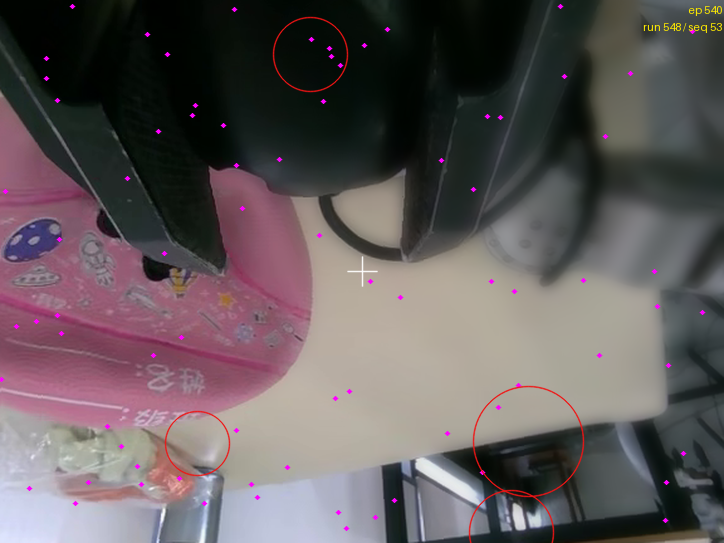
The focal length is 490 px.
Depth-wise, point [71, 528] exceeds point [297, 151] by 63.5 cm.
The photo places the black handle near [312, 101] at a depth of 6.7 cm.
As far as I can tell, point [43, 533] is 67.4 cm from the camera.
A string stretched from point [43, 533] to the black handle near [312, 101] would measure 84.5 cm.
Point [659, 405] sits 59.7 cm from the camera.
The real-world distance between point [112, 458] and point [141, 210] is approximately 57.8 cm.
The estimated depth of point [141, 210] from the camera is 6.8 cm.
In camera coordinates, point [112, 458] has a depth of 54.2 cm.
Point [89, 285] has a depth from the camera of 21.3 cm.
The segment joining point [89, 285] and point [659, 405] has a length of 63.8 cm.
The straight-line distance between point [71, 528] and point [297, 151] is 85.8 cm.
